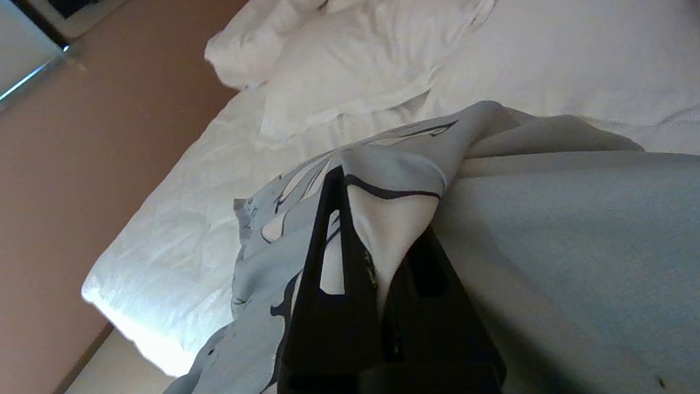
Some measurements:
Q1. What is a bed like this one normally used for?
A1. Sleeping or resting.

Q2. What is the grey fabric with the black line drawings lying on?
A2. It is lying on the white bedding.

Q3. Range to the spot at (536, 22)? No need to be exact.
A3. Around 0.7 metres.

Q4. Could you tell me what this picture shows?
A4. A black gripper is pinching a piece of grey fabric with dark line patterns over a bed with rumpled white bedding, beside a brownish wall.

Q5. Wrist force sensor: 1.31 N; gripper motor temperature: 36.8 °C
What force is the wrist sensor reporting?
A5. 1.31 N

Q6. what depth is the pillow at (575, 46) at
No need to be exact.
A6. Around 0.6 metres.

